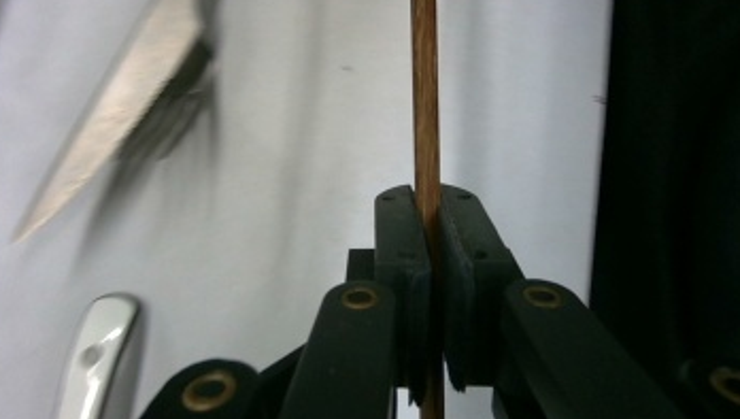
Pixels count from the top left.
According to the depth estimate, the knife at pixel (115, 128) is sixteen centimetres from the camera.
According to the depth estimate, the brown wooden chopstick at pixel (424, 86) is nine centimetres from the camera.
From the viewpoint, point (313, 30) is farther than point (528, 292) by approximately eleven centimetres.
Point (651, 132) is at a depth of nineteen centimetres.
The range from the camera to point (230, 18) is eighteen centimetres.
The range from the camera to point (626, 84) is nineteen centimetres.
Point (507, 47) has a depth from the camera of eighteen centimetres.
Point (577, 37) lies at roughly eighteen centimetres from the camera.
